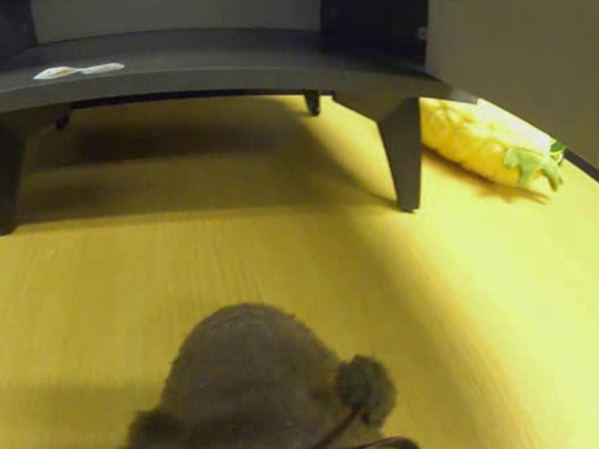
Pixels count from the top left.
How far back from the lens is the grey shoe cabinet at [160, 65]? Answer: Seen from the camera, the grey shoe cabinet at [160, 65] lies at a depth of 9.3 in.
